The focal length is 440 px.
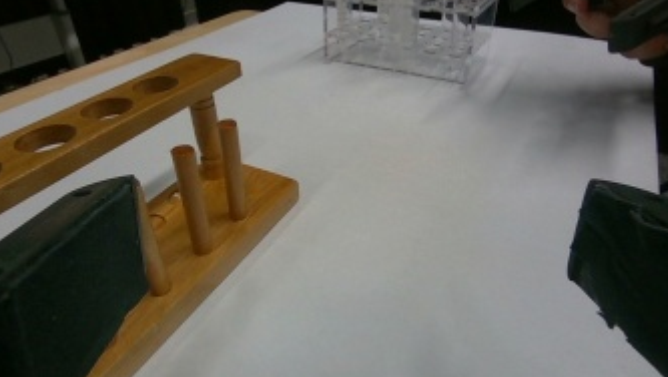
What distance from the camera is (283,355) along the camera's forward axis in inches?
7.28

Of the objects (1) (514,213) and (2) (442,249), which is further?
(1) (514,213)

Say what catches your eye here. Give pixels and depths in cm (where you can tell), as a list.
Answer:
- wooden rack (89, 127): 17.2 cm
- clear rack (412, 33)

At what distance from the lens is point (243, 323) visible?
0.198 metres

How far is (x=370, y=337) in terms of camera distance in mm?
193

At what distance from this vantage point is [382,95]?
0.400 meters

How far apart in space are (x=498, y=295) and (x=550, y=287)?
0.028m

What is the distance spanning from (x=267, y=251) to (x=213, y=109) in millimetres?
85

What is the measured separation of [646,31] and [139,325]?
0.320 meters

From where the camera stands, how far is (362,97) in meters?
0.398

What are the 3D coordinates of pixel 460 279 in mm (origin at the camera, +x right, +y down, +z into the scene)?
(63, 45, 221)

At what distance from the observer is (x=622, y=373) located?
0.182 meters

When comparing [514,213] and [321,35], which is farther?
[321,35]

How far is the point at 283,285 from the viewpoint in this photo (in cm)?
21.6

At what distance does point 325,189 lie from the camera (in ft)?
0.925

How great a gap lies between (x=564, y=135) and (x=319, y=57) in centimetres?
26.3

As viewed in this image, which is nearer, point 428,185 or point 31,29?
point 428,185

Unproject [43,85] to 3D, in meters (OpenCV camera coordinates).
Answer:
(-0.334, -0.119, 0.477)
